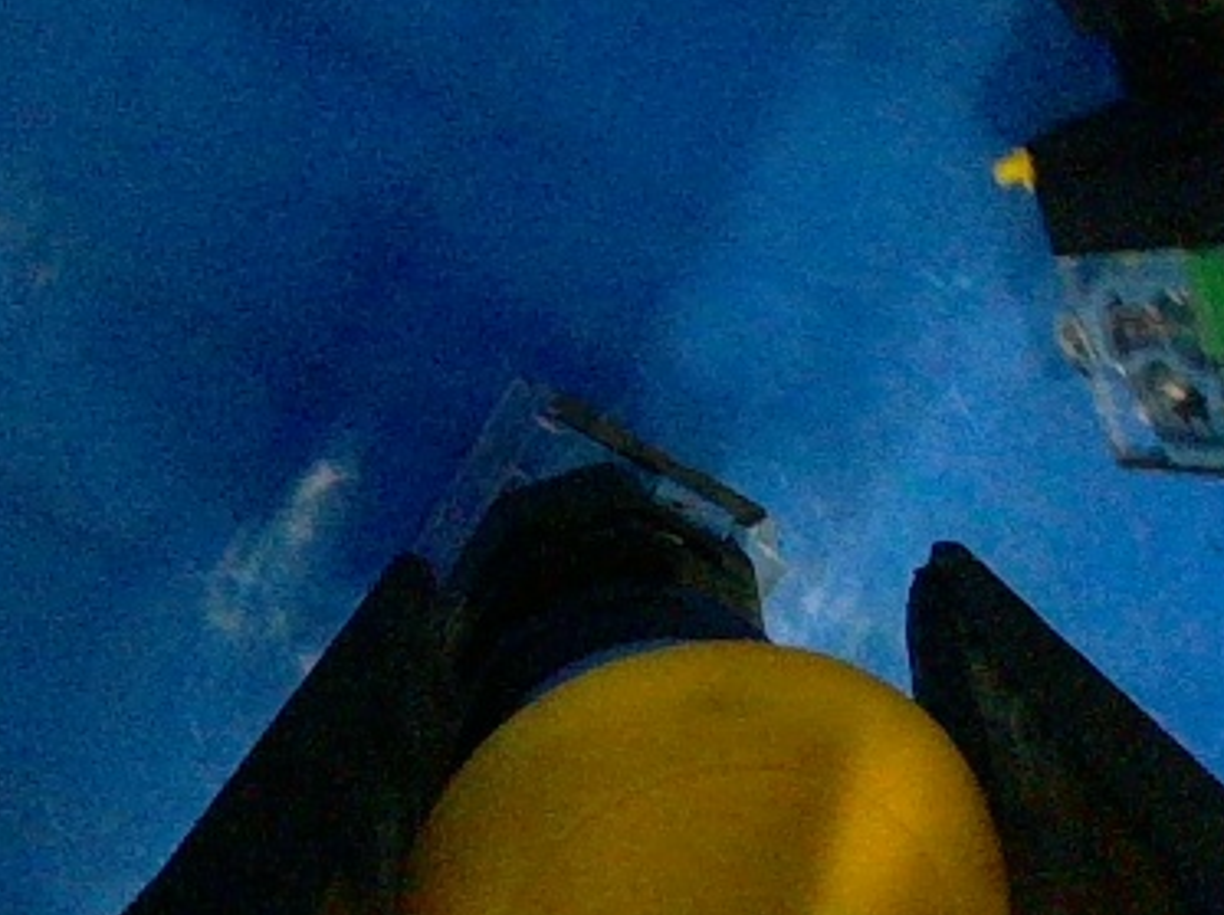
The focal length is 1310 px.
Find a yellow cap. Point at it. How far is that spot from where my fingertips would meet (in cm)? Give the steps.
Where the fingertips would meet: at (650, 579), depth ≈ 10.2 cm
Yellow cap: at (717, 857), depth ≈ 7.1 cm
Forward = object depth - fingertip depth = 7.1 - 10.2 = -3.1 cm
Right of the fingertips ≈ 0.1 cm
Down from the fingertips ≈ 0.9 cm
Total distance = sqrt(forward^2 + right^2 + down^2) = sqrt((-3.1)^2 + 0.1^2 + 0.9^2) = 3.2 cm
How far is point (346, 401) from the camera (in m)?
0.14
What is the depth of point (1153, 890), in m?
0.07
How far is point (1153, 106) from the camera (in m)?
0.13
